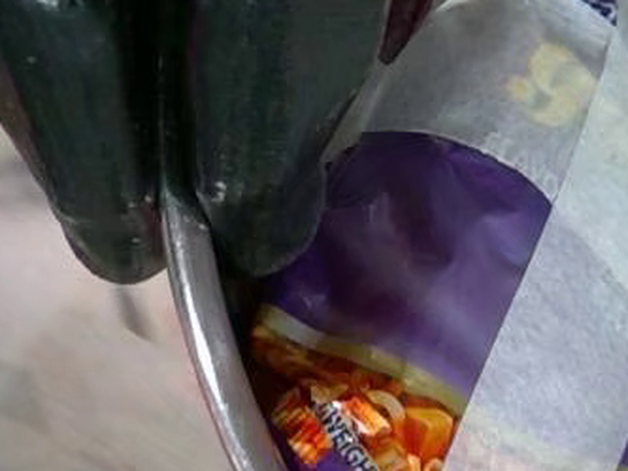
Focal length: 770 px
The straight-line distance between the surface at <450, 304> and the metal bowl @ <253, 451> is 3.5 cm.
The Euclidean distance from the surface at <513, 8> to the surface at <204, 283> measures 7.2 cm.
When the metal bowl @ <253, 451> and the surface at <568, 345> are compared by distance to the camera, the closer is the metal bowl @ <253, 451>.
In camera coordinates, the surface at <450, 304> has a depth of 10.6 cm.
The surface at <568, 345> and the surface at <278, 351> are 4.5 cm apart.
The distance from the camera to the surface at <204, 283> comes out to 8.7 cm.
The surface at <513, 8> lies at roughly 12.6 cm from the camera.
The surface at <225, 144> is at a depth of 6.8 cm.
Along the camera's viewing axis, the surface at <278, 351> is 10.1 cm out.
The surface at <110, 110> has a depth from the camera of 6.5 cm.
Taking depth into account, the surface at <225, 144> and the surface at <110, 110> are 1.0 cm apart.
